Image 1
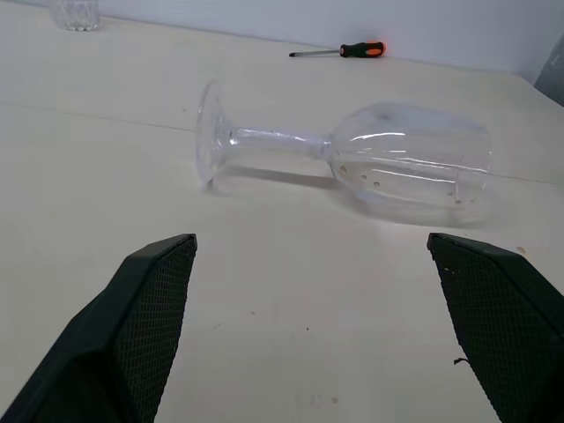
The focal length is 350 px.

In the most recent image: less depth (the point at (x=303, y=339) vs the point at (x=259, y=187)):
the point at (x=303, y=339)
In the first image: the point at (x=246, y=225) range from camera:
8.6 in
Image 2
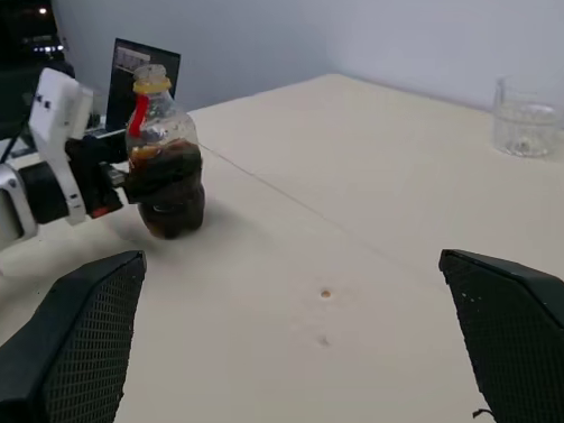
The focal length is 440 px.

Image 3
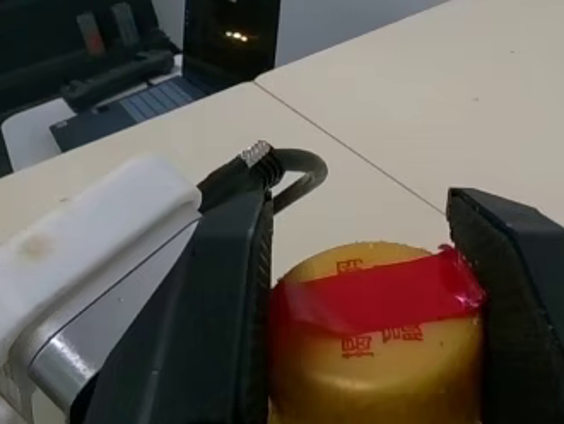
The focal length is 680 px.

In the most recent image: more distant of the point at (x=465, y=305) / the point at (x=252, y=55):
the point at (x=252, y=55)
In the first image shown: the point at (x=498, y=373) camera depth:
2.8 in
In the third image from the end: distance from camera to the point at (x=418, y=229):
9.3 in
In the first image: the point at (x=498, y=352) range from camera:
2.8 in
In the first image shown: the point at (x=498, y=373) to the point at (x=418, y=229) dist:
6.8 in
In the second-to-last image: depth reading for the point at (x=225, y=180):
19.2 in
